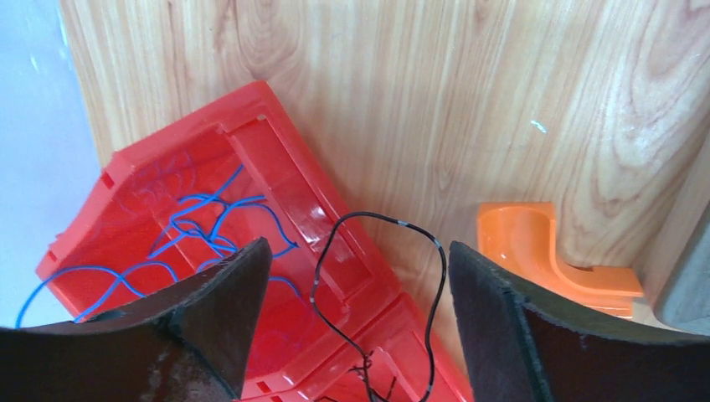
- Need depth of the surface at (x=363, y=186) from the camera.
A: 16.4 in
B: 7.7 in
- B
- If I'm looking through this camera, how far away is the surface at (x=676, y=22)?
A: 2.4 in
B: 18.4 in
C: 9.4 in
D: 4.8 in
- D
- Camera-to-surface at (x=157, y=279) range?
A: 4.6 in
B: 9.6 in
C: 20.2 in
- B
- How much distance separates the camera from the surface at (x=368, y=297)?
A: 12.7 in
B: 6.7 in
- B
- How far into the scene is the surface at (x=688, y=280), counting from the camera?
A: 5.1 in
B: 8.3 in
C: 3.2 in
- A
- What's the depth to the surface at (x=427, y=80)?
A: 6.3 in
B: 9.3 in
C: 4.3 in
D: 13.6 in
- A
